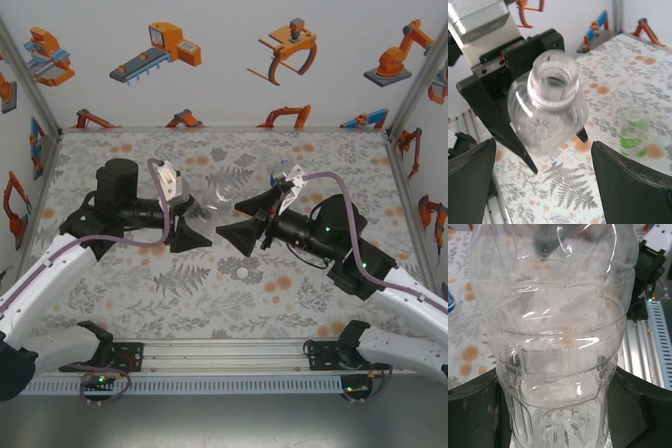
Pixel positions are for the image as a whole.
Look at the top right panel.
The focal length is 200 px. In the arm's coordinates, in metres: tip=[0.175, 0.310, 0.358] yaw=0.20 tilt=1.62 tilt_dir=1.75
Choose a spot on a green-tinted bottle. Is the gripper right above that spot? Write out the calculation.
Green-tinted bottle: at (633, 130)
Where the gripper would land: (543, 144)
Error right in the picture ≈ 0.119 m
Error up in the picture ≈ 0.166 m
Picture right, in the arm's axes = (cos(yaw), sin(yaw)) = (cos(0.20), sin(0.20)) = (0.980, 0.199)
Picture up, in the arm's axes = (-sin(yaw), cos(yaw)) = (-0.199, 0.980)
Move = error right × picture right + error up × picture up = 0.119 × (0.980, 0.199) + 0.166 × (-0.199, 0.980) = (0.084, 0.186) m
Target = tip + move = (0.175, 0.310) + (0.084, 0.186) = (0.259, 0.496) m
Length of the move = √(0.084² + 0.186²) = 0.204 m
Lined up (within 0.02 m)? 0.204 ≥ 0.02, so no
